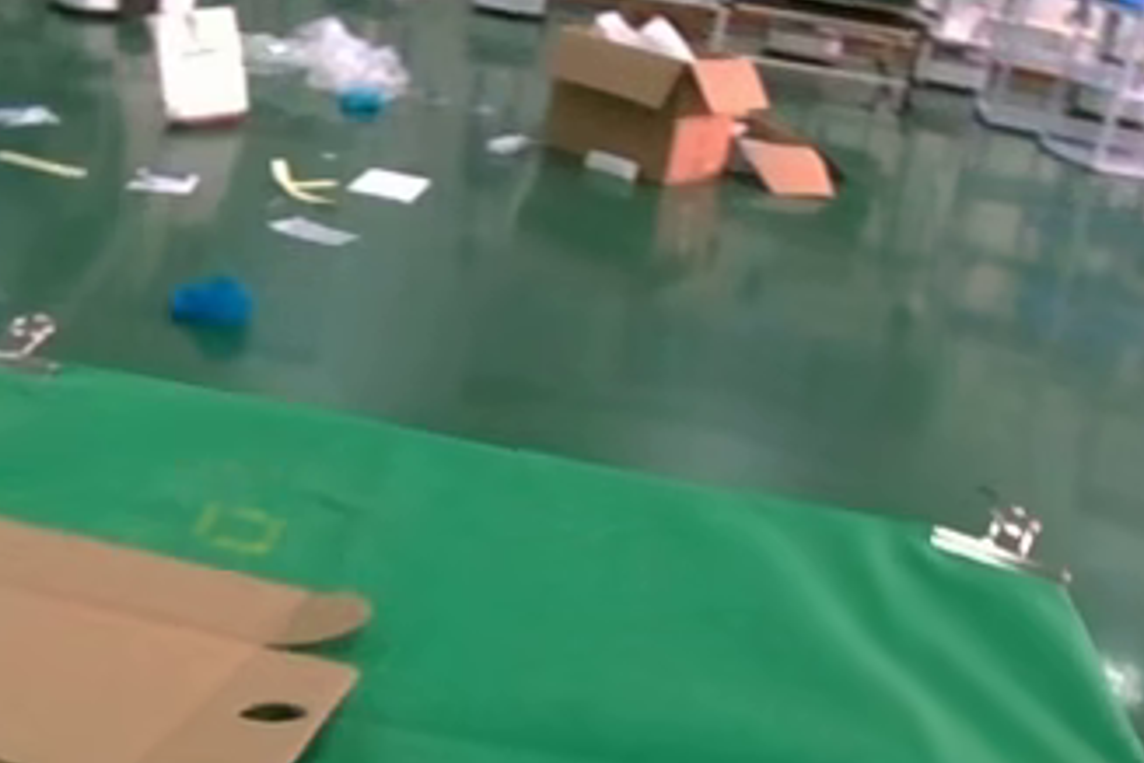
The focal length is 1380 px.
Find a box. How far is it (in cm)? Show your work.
Pixel: (652, 113)
Edge pixels: (554, 93), (732, 127)
Apparent span = √((732 - 554)² + (127 - 93)²) = 181 px
Actual span ≈ 60.5 cm
Depth = focal length × actual span / apparent span = 1380 × 60.5 / 181 = 461.3 cm
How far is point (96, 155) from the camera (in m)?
3.732
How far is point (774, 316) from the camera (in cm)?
342.3
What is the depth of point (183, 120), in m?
4.185
